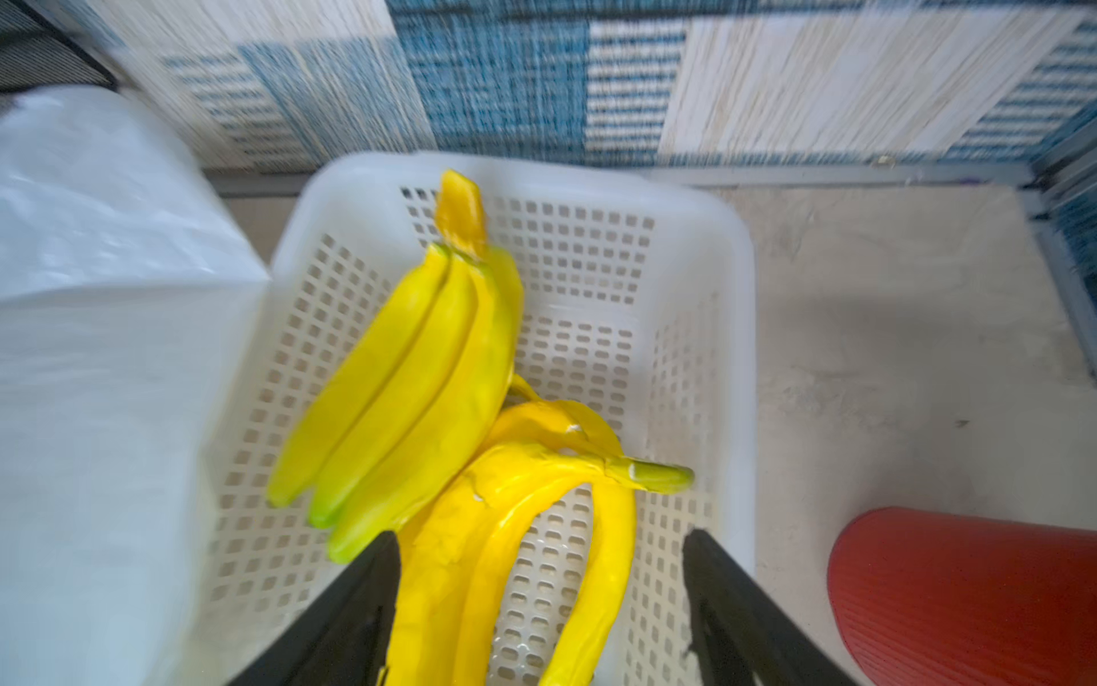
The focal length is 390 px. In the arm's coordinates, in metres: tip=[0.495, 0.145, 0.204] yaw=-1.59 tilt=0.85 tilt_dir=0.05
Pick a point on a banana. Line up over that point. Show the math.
Banana: at (375, 358)
Spot straight below the gripper: (563, 525)
Gap right in the picture ≈ -0.118 m
Gap up in the picture ≈ 0.093 m
Picture right, in the arm's axes = (cos(yaw), sin(yaw)) = (cos(-1.59), sin(-1.59)) = (-0.019, -1.000)
Picture up, in the arm's axes = (-sin(yaw), cos(yaw)) = (1.000, -0.019)
Move = gap right · picture right + gap up · picture up = -0.118 · (-0.019, -1.000) + 0.093 · (1.000, -0.019) = (0.095, 0.116) m
Goal = tip + move = (0.495, 0.145) + (0.095, 0.116) = (0.590, 0.261) m
Distance to move = √(0.095² + 0.116²) = 0.150 m
Lined up before the move (within 0.02 m)? 0.150 ≥ 0.02, so no
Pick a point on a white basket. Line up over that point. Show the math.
White basket: at (634, 255)
Spot straight below the gripper: (563, 525)
Gap right in the picture ≈ 0.053 m
Gap up in the picture ≈ 0.164 m
Picture right, in the arm's axes = (cos(yaw), sin(yaw)) = (cos(-1.59), sin(-1.59)) = (-0.019, -1.000)
Picture up, in the arm's axes = (-sin(yaw), cos(yaw)) = (1.000, -0.019)
Move = gap right · picture right + gap up · picture up = 0.053 · (-0.019, -1.000) + 0.164 · (1.000, -0.019) = (0.163, -0.056) m
Goal = tip + move = (0.495, 0.145) + (0.163, -0.056) = (0.658, 0.089) m
Distance to move = √(0.163² + (-0.056)²) = 0.172 m
Lined up before the move (within 0.02 m)? 0.172 ≥ 0.02, so no
